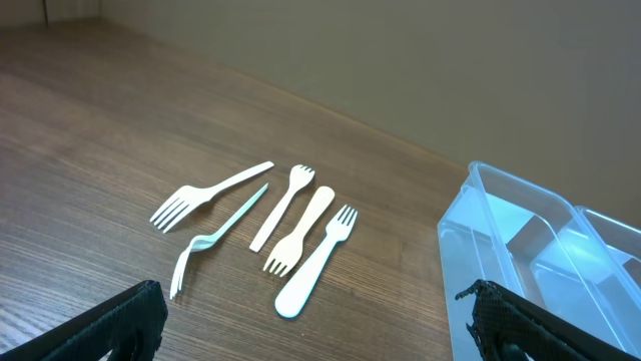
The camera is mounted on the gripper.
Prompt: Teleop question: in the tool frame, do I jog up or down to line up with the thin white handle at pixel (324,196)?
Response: down

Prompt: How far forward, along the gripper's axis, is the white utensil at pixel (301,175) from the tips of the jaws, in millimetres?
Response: 301 millimetres

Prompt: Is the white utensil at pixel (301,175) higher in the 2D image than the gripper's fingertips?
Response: yes

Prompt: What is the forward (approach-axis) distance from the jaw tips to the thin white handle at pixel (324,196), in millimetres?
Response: 280 millimetres

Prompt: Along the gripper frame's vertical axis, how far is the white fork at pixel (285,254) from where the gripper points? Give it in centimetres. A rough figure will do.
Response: 13 centimetres down

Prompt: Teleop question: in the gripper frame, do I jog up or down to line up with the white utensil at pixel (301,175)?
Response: down

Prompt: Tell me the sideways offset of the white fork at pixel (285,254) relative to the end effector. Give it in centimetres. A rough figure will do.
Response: 3 centimetres to the left

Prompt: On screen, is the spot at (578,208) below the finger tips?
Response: no

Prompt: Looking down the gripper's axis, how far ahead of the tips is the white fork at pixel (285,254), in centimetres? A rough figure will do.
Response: 18 centimetres

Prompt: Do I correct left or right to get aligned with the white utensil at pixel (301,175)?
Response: left

